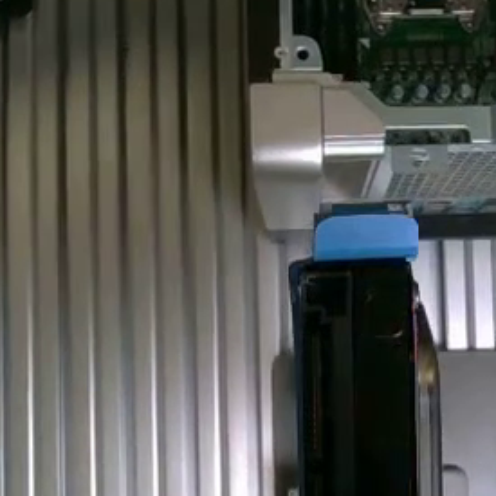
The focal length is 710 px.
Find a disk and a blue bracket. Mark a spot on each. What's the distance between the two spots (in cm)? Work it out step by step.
Disk: pixel (361, 462), depth ≈ 11.5 cm
Blue bracket: pixel (367, 237), depth ≈ 11.9 cm
Gap in the image plane ≈ 3.7 cm
Depth gap = 11.9 − 11.5 = 0.4 cm
Straight-line distance = √(gap in the image plane² + depth gap²) = √(3.7² + 0.4²) = 3.7 cm
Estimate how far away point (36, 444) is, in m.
0.450
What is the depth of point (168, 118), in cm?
45.7
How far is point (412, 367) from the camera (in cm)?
11.5
